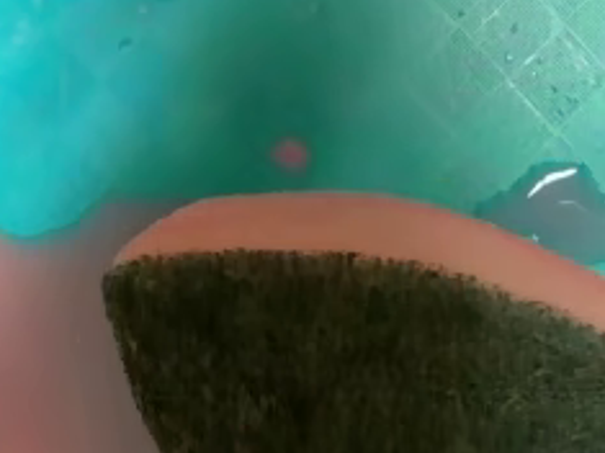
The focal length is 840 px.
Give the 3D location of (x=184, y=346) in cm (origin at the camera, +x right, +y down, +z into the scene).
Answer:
(-1.2, 1.3, 8.7)

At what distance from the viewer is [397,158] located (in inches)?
5.94

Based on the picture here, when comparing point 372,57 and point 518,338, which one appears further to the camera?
point 372,57

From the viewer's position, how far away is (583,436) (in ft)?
0.284

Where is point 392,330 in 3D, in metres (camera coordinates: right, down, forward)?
(0.009, 0.011, 0.083)

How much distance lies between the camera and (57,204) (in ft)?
0.519

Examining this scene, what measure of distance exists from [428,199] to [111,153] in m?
0.058

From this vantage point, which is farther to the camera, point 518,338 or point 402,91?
point 402,91

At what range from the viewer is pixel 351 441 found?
82 millimetres

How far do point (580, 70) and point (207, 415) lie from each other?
0.311 ft

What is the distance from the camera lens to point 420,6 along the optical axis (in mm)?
146

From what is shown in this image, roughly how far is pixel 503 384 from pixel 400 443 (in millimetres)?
12

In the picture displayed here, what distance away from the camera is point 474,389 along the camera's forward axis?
83 mm

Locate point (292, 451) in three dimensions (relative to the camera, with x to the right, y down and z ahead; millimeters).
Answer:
(-1, 23, 82)

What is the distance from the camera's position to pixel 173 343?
8.7 centimetres

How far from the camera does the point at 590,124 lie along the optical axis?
0.481ft

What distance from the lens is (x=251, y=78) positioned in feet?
0.494

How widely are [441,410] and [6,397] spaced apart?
0.113 meters

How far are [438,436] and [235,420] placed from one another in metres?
0.021

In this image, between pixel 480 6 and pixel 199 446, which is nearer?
pixel 199 446

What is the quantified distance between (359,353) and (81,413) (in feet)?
0.329
